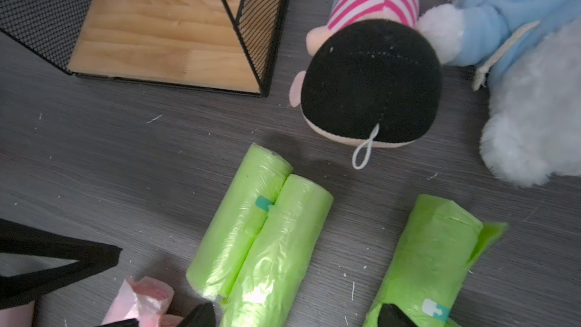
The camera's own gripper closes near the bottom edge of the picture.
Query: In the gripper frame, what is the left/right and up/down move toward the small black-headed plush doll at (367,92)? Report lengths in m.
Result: 0.046 m to the right, 0.076 m up
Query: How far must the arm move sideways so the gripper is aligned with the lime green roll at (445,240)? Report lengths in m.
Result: 0.110 m to the right
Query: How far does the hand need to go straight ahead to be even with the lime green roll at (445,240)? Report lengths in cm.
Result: 7.1 cm
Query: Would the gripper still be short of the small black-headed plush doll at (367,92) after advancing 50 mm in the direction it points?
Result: yes
